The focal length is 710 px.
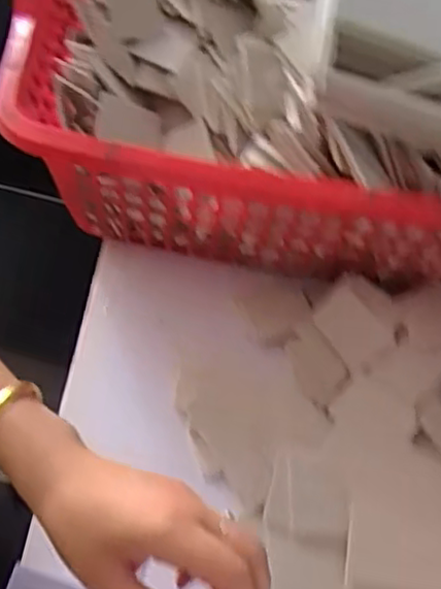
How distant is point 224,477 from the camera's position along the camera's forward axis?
0.520 m

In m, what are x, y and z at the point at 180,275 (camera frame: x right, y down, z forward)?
(-0.034, -0.016, 0.595)

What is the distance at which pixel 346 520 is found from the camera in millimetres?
500

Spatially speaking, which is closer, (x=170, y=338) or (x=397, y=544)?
(x=397, y=544)

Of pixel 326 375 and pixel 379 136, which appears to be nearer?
pixel 379 136

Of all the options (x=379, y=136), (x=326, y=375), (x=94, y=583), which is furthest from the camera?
(x=326, y=375)

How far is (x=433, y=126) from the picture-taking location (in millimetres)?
461

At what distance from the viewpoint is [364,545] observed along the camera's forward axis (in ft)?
1.620

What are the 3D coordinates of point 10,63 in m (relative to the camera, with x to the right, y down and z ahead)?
(-0.145, -0.160, 0.477)

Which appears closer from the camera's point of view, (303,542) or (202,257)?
(303,542)

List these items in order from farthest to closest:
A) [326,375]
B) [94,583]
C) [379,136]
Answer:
1. [326,375]
2. [379,136]
3. [94,583]

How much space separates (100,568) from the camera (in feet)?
1.224

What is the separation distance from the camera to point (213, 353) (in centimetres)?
55.8

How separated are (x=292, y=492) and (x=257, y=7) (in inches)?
15.04

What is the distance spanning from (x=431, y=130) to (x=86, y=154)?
222mm

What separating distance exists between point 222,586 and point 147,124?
349 millimetres

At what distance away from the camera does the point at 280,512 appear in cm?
50.3

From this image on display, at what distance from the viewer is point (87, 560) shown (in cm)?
37.5

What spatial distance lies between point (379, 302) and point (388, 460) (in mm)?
116

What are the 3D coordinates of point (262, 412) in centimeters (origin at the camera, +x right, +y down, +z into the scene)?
(3.0, 8.7, 53.3)

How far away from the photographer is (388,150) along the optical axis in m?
0.495

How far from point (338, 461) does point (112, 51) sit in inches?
13.97

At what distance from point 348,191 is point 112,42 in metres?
0.232
